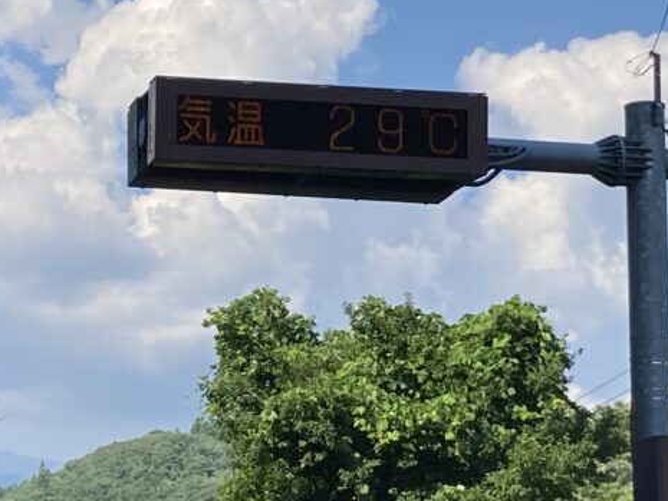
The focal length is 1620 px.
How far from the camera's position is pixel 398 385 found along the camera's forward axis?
32.9 meters

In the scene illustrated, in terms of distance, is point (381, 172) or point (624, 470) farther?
point (624, 470)

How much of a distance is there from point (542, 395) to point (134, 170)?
69.9 ft

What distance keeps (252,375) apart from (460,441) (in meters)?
5.16

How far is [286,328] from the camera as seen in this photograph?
35728mm

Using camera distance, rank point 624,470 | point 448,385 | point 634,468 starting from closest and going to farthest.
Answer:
point 634,468, point 448,385, point 624,470

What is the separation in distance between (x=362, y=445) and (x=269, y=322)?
4.62m

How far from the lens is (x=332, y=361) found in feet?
114

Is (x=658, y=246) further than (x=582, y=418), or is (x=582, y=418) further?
(x=582, y=418)

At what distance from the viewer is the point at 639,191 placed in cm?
1352

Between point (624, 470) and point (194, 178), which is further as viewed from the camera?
point (624, 470)

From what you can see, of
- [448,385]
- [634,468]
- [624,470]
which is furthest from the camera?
[624,470]

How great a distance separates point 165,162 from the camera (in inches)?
522

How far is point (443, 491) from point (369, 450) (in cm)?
171

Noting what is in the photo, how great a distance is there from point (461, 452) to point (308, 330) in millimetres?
5390

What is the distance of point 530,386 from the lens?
111 feet

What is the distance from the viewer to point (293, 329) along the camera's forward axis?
35.8m

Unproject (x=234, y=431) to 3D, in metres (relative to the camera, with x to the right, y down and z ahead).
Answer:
(-2.14, 3.91, 34.75)

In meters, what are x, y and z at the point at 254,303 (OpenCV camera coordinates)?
(-1.75, 1.18, 35.79)

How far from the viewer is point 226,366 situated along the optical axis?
35.3 metres

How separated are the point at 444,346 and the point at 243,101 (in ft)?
69.1

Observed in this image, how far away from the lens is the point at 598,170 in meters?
13.5

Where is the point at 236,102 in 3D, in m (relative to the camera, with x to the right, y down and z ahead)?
(-0.81, -1.23, 13.40)
